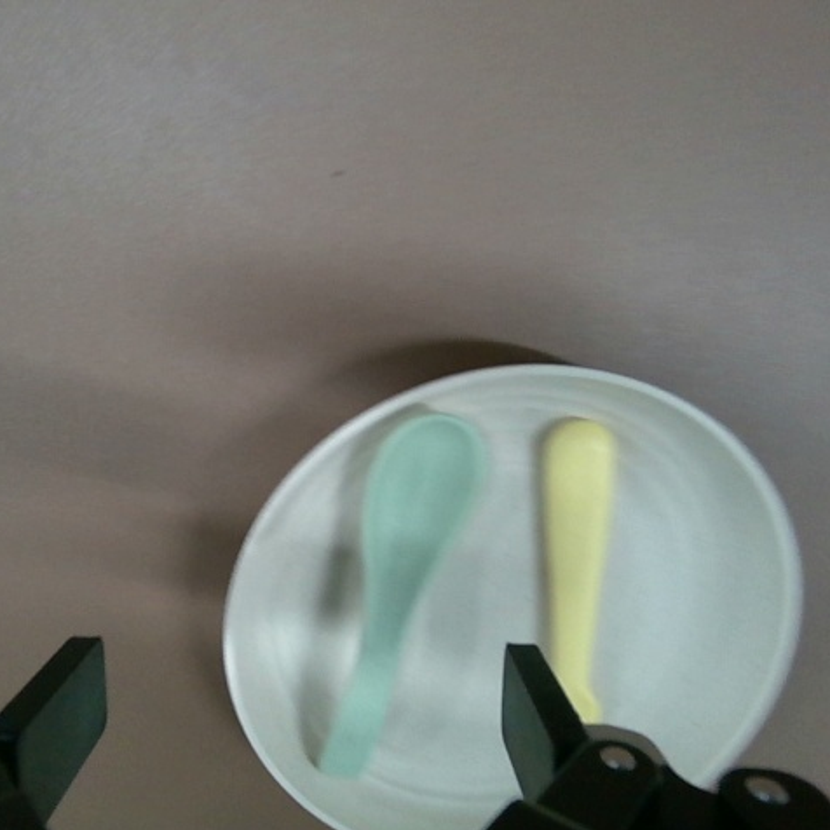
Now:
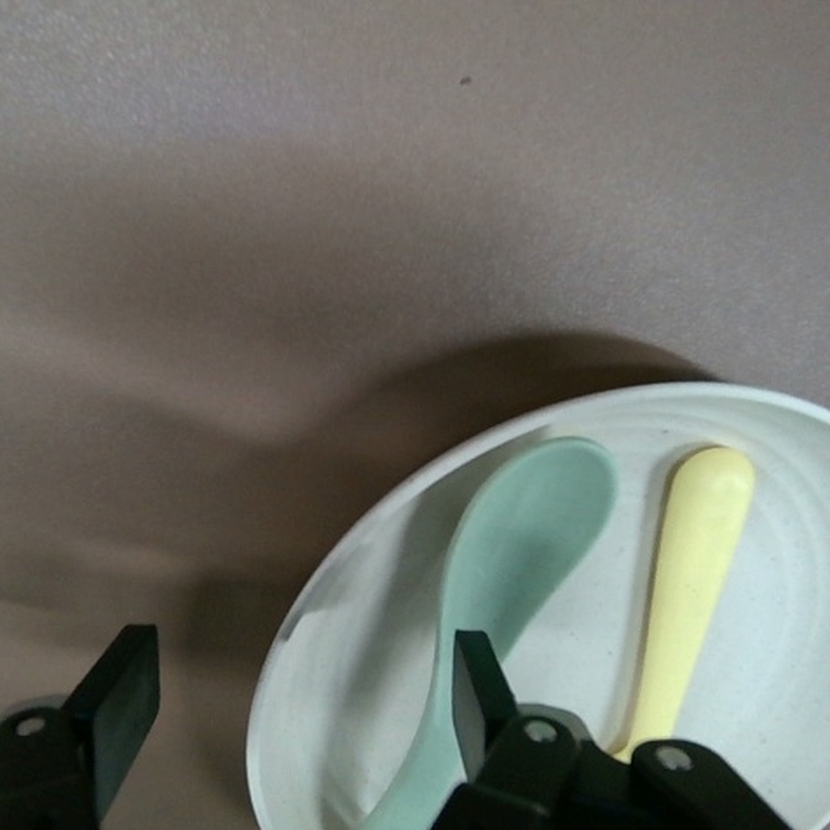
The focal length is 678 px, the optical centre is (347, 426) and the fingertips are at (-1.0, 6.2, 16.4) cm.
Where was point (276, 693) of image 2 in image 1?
[244, 615]
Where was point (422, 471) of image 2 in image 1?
[325, 441]
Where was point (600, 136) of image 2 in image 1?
[442, 200]
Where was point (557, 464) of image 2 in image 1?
[432, 437]
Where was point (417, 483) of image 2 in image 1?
[328, 455]
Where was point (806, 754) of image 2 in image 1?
[721, 689]
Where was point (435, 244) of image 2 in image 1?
[325, 283]
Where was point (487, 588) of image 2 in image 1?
[399, 537]
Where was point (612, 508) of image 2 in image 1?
[498, 474]
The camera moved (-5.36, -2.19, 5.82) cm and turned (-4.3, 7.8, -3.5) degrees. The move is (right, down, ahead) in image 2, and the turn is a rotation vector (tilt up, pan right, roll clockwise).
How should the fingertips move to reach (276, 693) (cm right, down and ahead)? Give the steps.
Match in image 1: (244, 615)
Lens distortion: small
With the camera's turn undone = (244, 615) rotated by (4.3, -7.8, 3.5) degrees = (140, 557)
Parallax in x = 140 - 276 = -136 px
Pixels from centre = 140 - 347 = -207 px
Depth = (focal length * move right - pixels from centre * move ahead) / parallax = (678 * (-5.36) - (-207) * 5.82) / (-136) = (-3634.08 - (-1204.74)) / (-136) = -2429.34 / (-136) = 17.9 cm
Right of the camera = (x - centre x) * depth / focal length = (276 - 347) * 17.9 / 678 = -1.9 cm
Down from the camera = (y - centre y) * depth / focal length = (693 - 426) * 17.9 / 678 = 7.0 cm
From the fingertips = (right, down, depth) - fingertips = (-1.9, 7.0, 17.9) - (-1.0, 6.2, 16.4) = (-0.9, 0.8, 1.5) cm
Would the fingertips close on that exact spot? maybe
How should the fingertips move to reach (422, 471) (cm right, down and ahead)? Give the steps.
Match in image 1: (325, 441)
Lens distortion: small
With the camera's turn undone = (325, 441) rotated by (4.3, -7.8, 3.5) degrees = (232, 386)
Parallax in x = 232 - 422 = -190 px
Pixels from centre = 232 - 347 = -115 px
Depth = (focal length * move right - pixels from centre * move ahead) / parallax = (678 * (-5.36) - (-115) * 5.82) / (-190) = (-3634.08 - (-669.3)) / (-190) = -2964.78 / (-190) = 15.6 cm
Right of the camera = (x - centre x) * depth / focal length = (422 - 347) * 15.6 / 678 = 1.7 cm
Down from the camera = (y - centre y) * depth / focal length = (471 - 426) * 15.6 / 678 = 1.0 cm
From the fingertips = (right, down, depth) - fingertips = (1.7, 1.0, 15.6) - (-1.0, 6.2, 16.4) = (2.7, -5.2, -0.8) cm
Would the fingertips close on that exact spot? no
